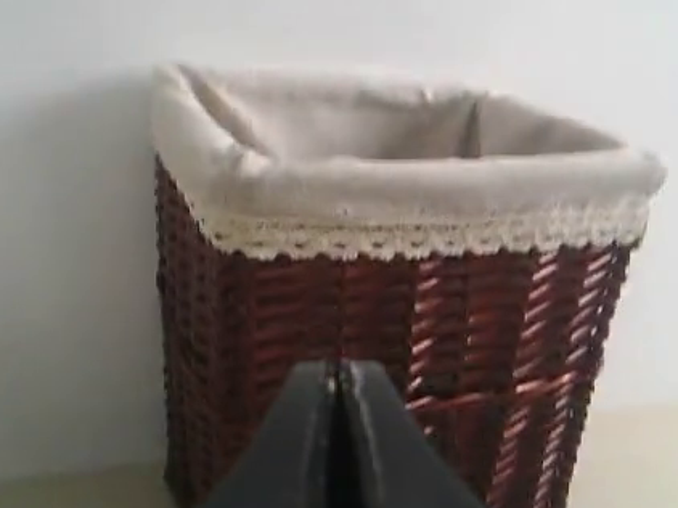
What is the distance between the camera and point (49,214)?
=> Roughly 62.5 centimeters
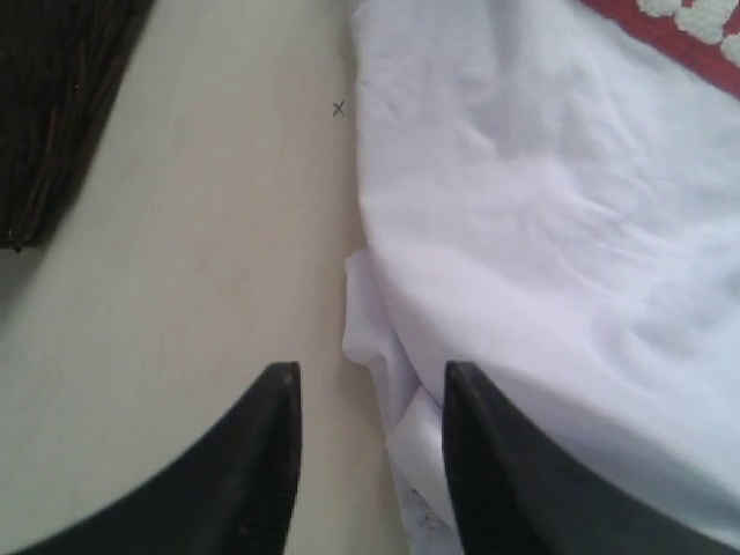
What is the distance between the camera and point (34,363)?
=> Roughly 36.3 centimeters
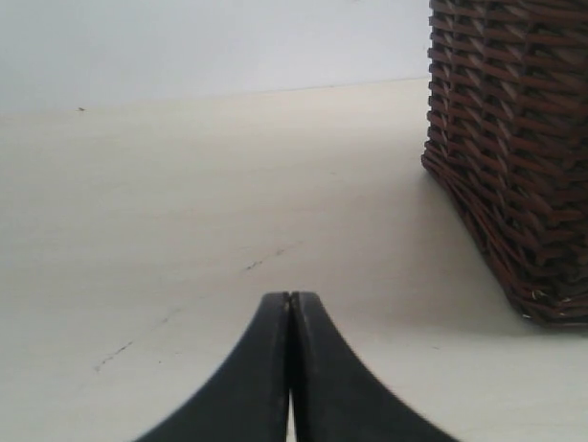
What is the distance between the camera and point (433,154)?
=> Roughly 46.4 centimeters
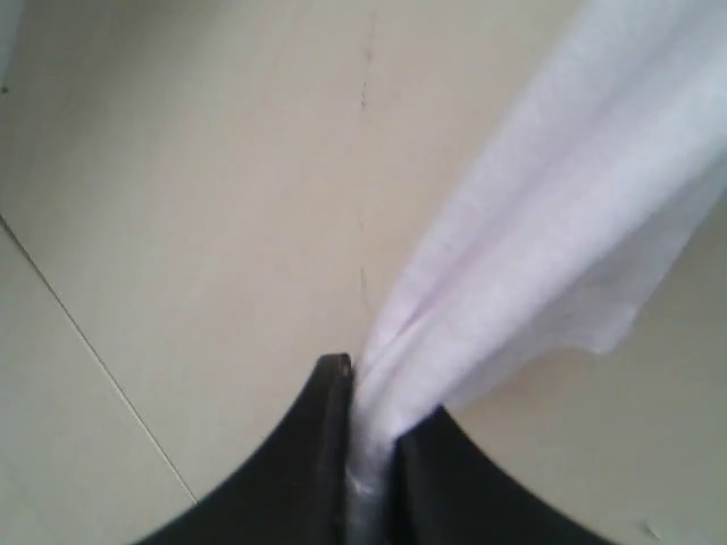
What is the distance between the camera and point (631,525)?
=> Roughly 29.5 centimeters
